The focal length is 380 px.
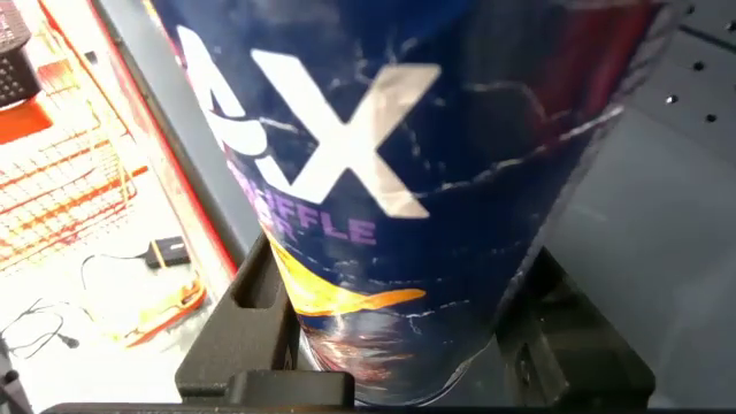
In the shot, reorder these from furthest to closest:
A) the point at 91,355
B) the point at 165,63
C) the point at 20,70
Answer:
the point at 91,355 → the point at 20,70 → the point at 165,63

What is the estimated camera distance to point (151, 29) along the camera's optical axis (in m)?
0.383

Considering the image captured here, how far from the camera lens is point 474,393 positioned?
0.599ft

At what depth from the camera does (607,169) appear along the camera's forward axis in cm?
27.2

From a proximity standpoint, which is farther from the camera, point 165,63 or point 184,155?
point 165,63

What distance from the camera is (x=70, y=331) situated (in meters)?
1.259

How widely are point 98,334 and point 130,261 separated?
250mm

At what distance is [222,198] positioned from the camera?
250mm

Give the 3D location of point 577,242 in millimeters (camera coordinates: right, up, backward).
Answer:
(130, -24, -235)

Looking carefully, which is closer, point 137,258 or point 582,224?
point 582,224

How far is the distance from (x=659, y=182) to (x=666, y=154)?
0.080 feet

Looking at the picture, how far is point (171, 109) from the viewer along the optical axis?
30.5 centimetres

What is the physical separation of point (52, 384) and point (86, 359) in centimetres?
11.0

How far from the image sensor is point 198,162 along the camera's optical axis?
26.9 centimetres

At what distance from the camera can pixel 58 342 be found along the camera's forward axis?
4.093 ft

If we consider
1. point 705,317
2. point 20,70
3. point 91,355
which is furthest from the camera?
point 91,355

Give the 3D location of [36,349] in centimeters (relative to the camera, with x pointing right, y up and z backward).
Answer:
(-108.3, -47.7, -124.2)

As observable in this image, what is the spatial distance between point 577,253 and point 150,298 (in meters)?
1.391

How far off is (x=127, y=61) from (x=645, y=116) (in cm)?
43.6

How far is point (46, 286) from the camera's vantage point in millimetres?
1329

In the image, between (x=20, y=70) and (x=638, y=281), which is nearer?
(x=638, y=281)

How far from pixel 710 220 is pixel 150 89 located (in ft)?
1.403

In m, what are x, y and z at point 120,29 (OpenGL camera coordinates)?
(-0.251, 0.177, -0.386)
